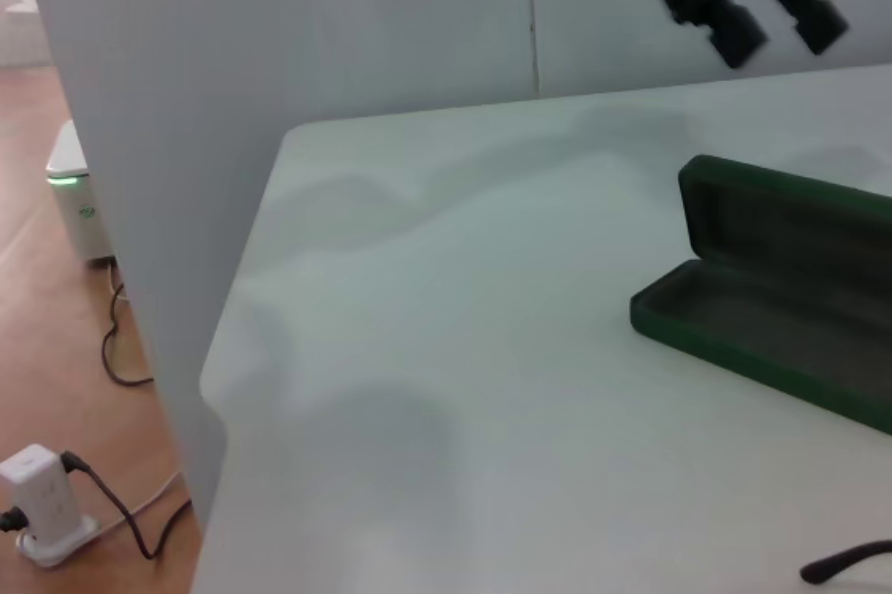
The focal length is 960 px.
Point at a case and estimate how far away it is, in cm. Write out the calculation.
Pixel: (853, 300)
Edges: (785, 392), (861, 192)
Size in the image = √((861 − 785)² + (392 − 192)²) = 214 px
Physical size ≈ 10.4 cm
Depth = focal length × physical size / size in the image = 960 × 10.4 / 214 = 46.7 cm
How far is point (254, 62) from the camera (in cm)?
83.6
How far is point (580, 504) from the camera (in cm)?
41.5
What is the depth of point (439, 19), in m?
0.845
